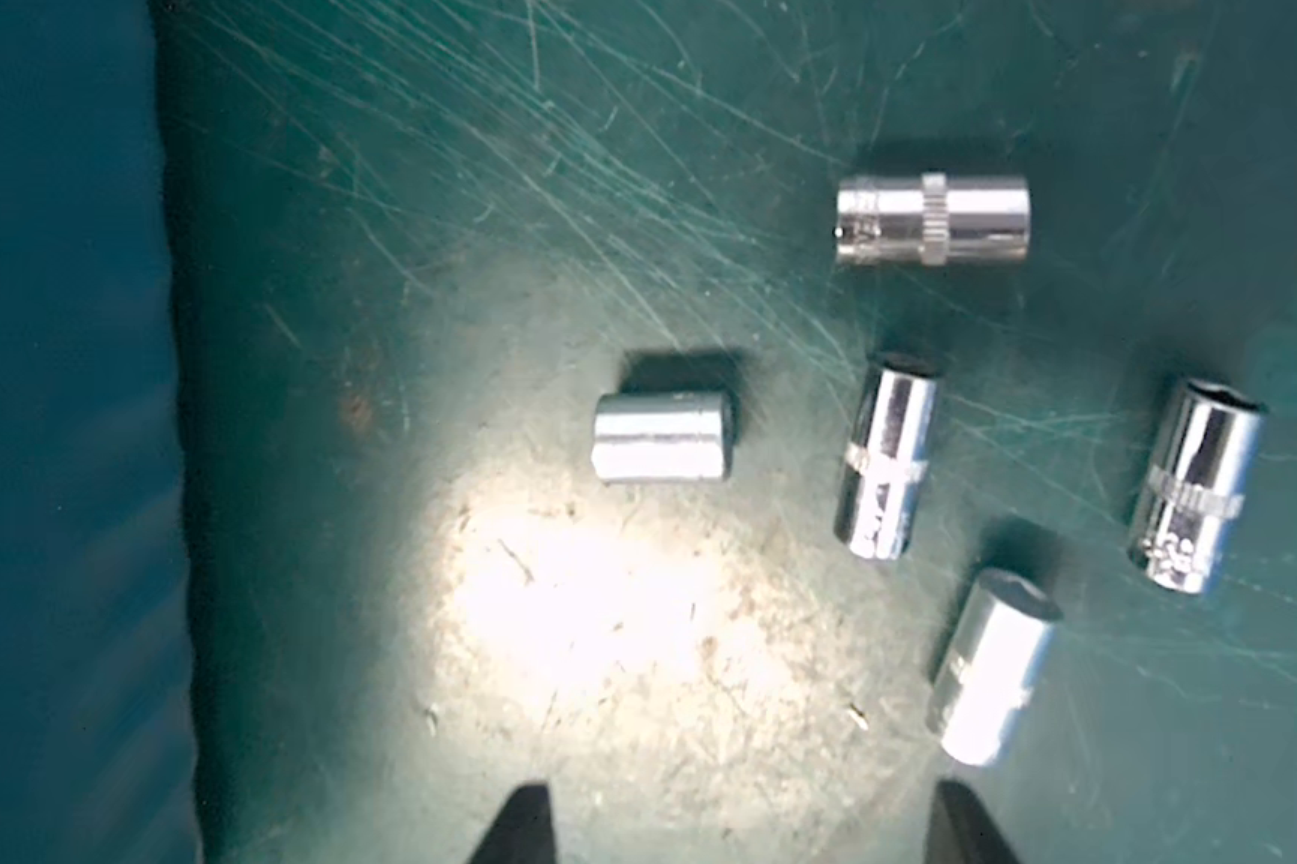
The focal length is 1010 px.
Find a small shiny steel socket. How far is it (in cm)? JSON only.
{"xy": [1192, 482], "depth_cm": 13.9}
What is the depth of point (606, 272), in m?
0.15
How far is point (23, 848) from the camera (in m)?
0.12
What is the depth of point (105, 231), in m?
0.14
